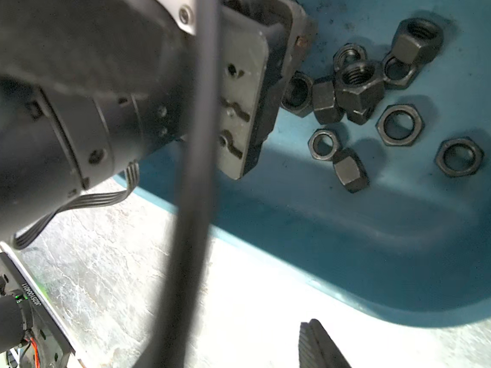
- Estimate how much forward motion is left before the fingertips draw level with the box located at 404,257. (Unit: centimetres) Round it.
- 6 centimetres
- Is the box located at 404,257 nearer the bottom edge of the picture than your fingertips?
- no
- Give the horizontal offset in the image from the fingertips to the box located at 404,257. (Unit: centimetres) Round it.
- 9 centimetres to the right
